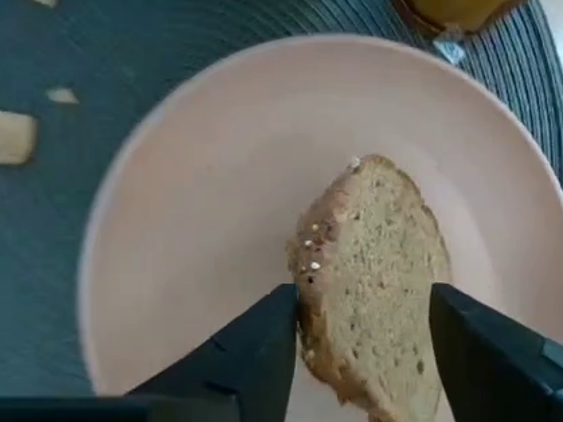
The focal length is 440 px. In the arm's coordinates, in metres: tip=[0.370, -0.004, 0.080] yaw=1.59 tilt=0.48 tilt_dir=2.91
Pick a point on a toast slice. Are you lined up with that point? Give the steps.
Toast slice: at (367, 296)
Going straight down, the gripper lands at: (369, 306)
Error right in the image ≈ -0.001 m
Error up in the image ≈ 0.003 m
Image right, in the arm's axes = (cos(yaw), sin(yaw)) = (cos(1.59), sin(1.59)) = (-0.019, 1.000)
Image up, in the arm's axes = (-sin(yaw), cos(yaw)) = (-1.000, -0.019)
Move = error right × image right + error up × image up = -0.001 × (-0.019, 1.000) + 0.003 × (-1.000, -0.019) = (-0.003, -0.001) m
Goal = tip + move = (0.370, -0.004) + (-0.003, -0.001) = (0.367, -0.005) m
Length of the move = √((-0.003)² + (-0.001)²) = 0.003 m
Lined up (within 0.02 m)? 0.003 < 0.02, so yes
